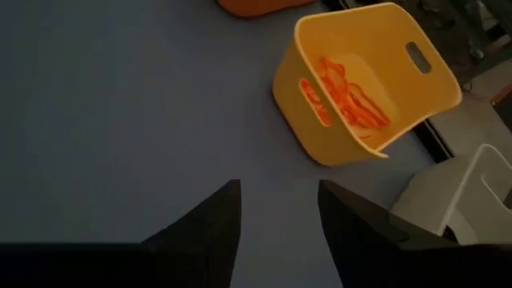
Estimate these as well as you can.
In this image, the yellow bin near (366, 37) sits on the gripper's right.
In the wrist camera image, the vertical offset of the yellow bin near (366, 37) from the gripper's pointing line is 6.9 centimeters up.
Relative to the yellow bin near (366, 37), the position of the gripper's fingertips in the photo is lower.
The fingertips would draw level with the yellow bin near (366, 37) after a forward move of 26.8 centimeters.
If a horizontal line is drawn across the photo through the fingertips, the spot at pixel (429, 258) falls below it.
